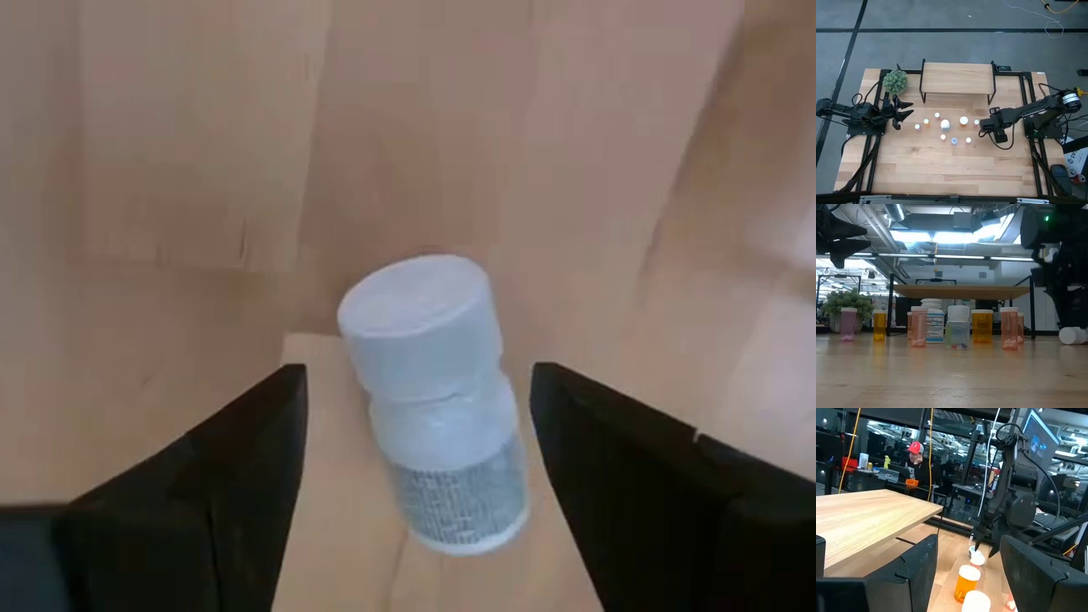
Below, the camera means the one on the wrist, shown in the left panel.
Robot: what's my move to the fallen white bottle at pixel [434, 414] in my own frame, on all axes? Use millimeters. 5 millimeters to the right, 5 millimeters down, 3 millimeters forward.
